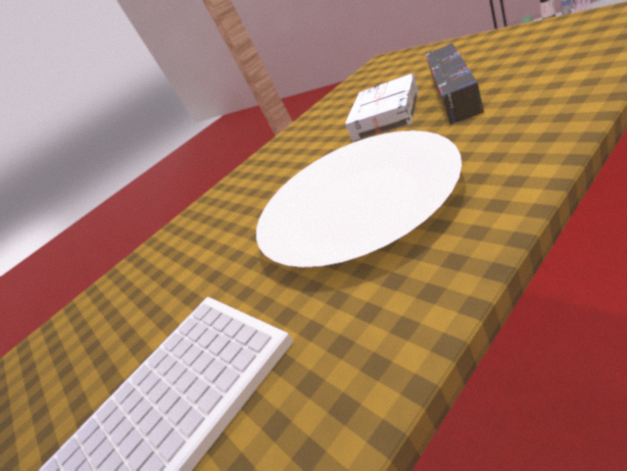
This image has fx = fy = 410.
Depth to the box at (455, 84), please. Answer in a sentence.
Measured from the camera, the box at (455, 84) is 494 mm away.
Which lies at a shorter distance from the camera: point (516, 283) or the plate at (359, 198)? Answer in a sentence.
Of point (516, 283) and the plate at (359, 198), the one in front from the camera's view is point (516, 283).
Distance from point (327, 201) to the plate at (359, 198)? Answer in a sentence.
The 3D distance between the plate at (359, 198) and point (327, 201) comes to 43 mm.
Point (327, 201) and point (262, 377): which of them is farther from the lens? Answer in a sentence.
Of point (327, 201) and point (262, 377), the one with the larger depth is point (327, 201).
Depth estimate for point (526, 151), please. Answer in a sentence.
The range from the camera to point (526, 151) is 399 mm.
In this picture, how far from the camera is point (371, 358)? Answer in a sentence.
The camera sees point (371, 358) at a depth of 292 mm.
